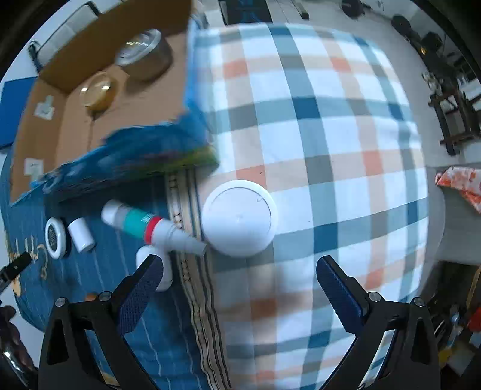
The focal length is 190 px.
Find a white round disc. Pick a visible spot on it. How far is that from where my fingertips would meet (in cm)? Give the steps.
Where the fingertips would meet: at (240, 254), depth ~ 12.9 cm
White round disc: at (238, 217), depth ~ 18.4 cm
Forward = object depth - fingertip depth = 18.4 - 12.9 = 5.5 cm
Right of the fingertips ~ -0.1 cm
Down from the fingertips ~ -2.3 cm
Total distance = sqrt(forward**2 + right**2 + down**2) = sqrt(5.5**2 + (-0.1)**2 + (-2.3)**2) = 6.0 cm
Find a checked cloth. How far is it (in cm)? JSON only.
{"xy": [330, 119], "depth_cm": 17.3}
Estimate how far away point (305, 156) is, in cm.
17.7
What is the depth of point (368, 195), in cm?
17.1
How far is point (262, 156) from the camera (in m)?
0.18
